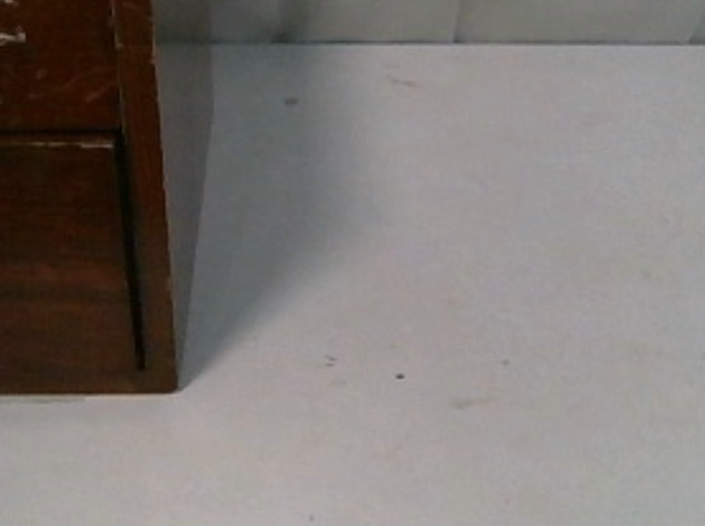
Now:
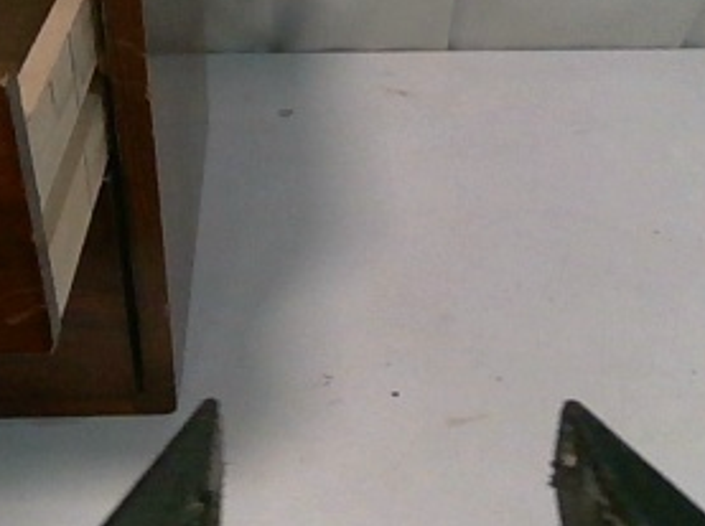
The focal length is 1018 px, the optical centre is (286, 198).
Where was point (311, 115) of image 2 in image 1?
[316, 104]
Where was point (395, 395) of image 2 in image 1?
[400, 377]
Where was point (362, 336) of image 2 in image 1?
[366, 319]
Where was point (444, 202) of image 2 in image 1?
[449, 189]
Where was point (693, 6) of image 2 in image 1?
[702, 1]
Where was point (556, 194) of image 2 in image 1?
[563, 183]
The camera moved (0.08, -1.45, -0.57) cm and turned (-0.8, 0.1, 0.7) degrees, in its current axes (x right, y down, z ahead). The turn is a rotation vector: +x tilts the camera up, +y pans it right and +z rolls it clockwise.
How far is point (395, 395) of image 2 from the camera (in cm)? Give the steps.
Same point in image 1: (400, 377)
Lens distortion: small
Without the rotation = (400, 377) rotated by (0.8, -0.1, -0.7) degrees = (400, 361)
Parallax in y = 361 − 395 = -34 px
Pixels from centre = 361 − 198 = 163 px
Depth = (focal length × move down − pixels from centre × move ahead) / parallax = (1018 × (-1.45) − 163 × (-0.57)) / (-34) = (-1476.1 − (-92.91)) / (-34) = -1383.19 / (-34) = 40.7 cm
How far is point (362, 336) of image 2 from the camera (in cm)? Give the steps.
Same point in image 1: (366, 319)
Lens distortion: small
Without the rotation = (366, 319) rotated by (0.8, -0.1, -0.7) degrees = (365, 304)
Parallax in y = 304 − 336 = -32 px
Pixels from centre = 304 − 198 = 106 px
Depth = (focal length × move down − pixels from centre × move ahead) / parallax = (1018 × (-1.45) − 106 × (-0.57)) / (-32) = (-1476.1 − (-60.42)) / (-32) = -1415.68 / (-32) = 44.2 cm
